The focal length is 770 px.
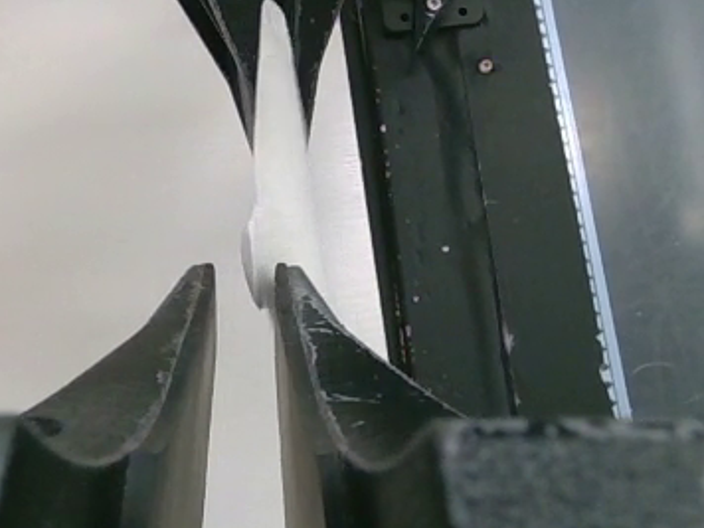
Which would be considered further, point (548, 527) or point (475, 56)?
point (475, 56)

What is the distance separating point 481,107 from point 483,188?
0.056 meters

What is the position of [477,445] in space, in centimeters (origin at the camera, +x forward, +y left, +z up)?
(3.6, -0.5, -0.8)

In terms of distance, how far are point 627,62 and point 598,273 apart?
5.82 inches

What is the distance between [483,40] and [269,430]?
295 mm

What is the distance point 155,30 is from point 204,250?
0.163 m

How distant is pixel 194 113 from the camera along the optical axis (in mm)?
518

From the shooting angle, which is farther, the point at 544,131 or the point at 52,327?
the point at 544,131

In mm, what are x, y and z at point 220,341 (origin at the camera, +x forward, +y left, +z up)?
(497, 85, -49)

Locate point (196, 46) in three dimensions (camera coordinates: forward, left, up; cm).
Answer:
(52.5, 10.9, 15.3)

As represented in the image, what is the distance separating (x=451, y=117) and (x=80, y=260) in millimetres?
267

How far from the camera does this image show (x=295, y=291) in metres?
0.129

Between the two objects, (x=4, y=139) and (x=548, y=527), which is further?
(x=4, y=139)

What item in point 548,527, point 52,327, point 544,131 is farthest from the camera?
point 544,131

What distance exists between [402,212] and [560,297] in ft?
0.366

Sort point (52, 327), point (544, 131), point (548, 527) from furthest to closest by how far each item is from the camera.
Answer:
1. point (544, 131)
2. point (52, 327)
3. point (548, 527)

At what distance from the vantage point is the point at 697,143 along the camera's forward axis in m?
0.533

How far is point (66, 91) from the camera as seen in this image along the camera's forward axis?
515 mm

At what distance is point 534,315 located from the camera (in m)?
0.508

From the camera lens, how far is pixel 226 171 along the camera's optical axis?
514 mm

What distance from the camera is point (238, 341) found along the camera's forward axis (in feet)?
1.635

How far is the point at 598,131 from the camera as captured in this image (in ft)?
1.739

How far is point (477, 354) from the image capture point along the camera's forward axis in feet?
1.651
